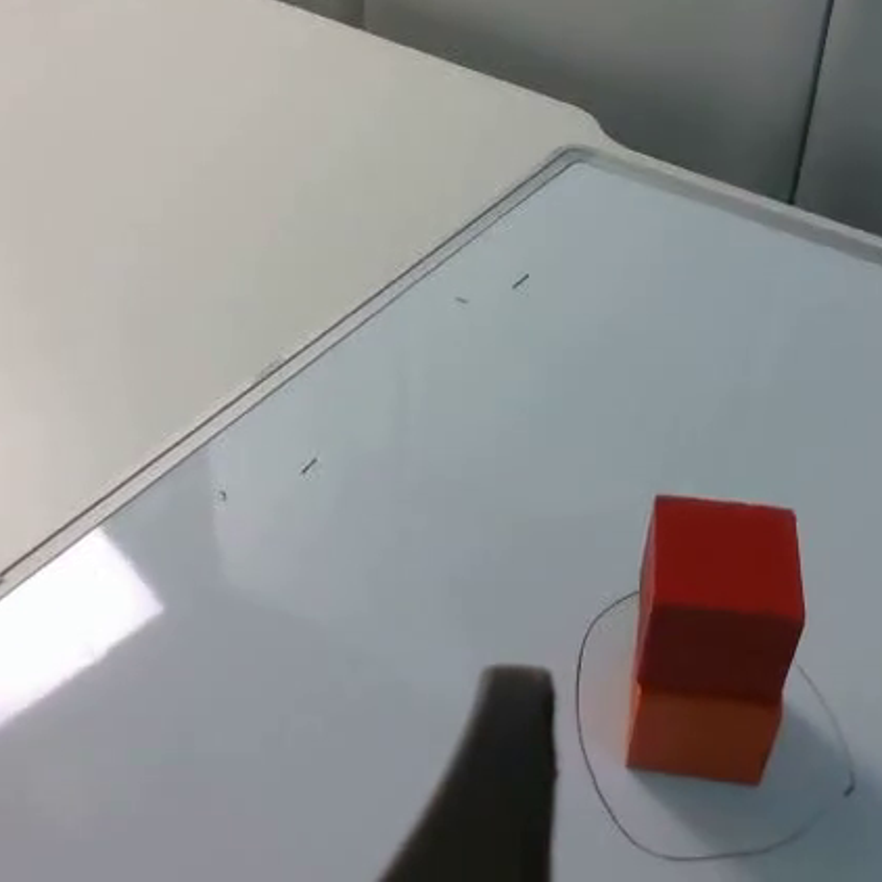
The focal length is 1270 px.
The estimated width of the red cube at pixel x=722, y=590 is 52 millimeters.
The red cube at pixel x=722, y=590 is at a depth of 419 millimeters.
